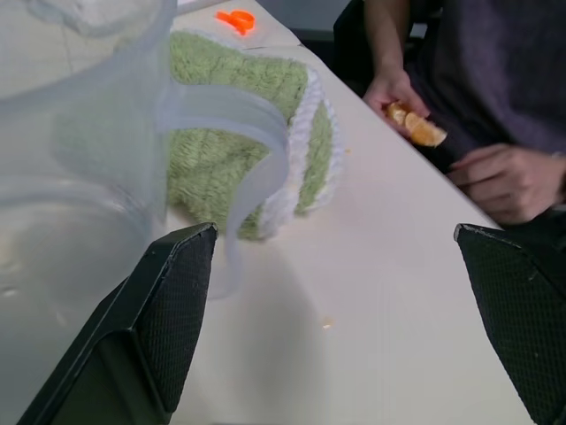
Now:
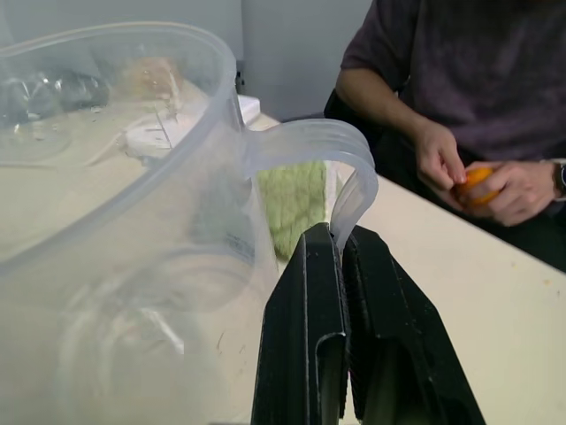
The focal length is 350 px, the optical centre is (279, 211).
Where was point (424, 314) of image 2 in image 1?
on the gripper
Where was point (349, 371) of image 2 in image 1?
on the gripper
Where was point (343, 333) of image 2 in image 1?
on the gripper
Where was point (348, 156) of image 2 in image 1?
moved
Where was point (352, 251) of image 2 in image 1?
on the gripper
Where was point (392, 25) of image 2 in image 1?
out of view
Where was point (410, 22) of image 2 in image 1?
out of view
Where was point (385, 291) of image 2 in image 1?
on the gripper
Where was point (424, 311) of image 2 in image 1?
on the gripper
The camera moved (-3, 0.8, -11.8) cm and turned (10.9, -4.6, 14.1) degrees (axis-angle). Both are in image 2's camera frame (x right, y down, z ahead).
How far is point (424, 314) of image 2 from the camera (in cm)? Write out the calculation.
Same point in image 1: it moves with the camera, so can't triangulate
Estimated depth ~ 6.3 cm
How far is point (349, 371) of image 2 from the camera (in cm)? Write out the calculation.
Same point in image 1: it moves with the camera, so can't triangulate
Estimated depth ~ 6.4 cm
